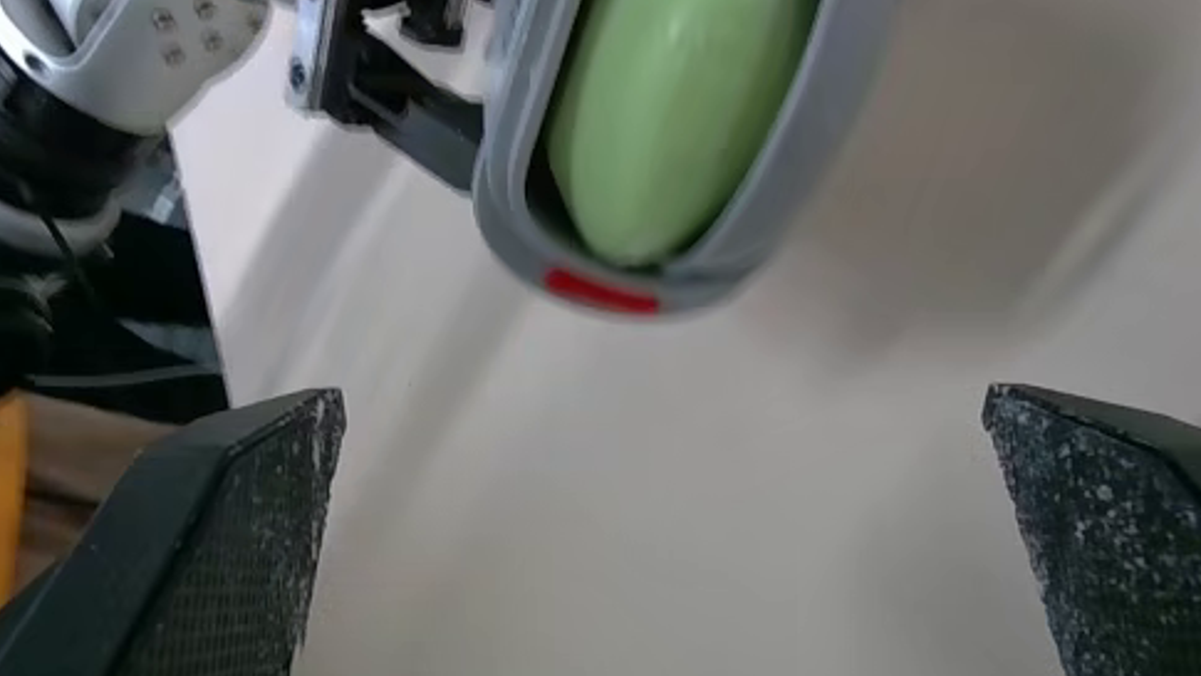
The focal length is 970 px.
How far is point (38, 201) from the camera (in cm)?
30.2
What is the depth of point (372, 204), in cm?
36.3
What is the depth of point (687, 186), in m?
0.119
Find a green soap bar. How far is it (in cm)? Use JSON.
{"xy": [699, 18], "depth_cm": 11.0}
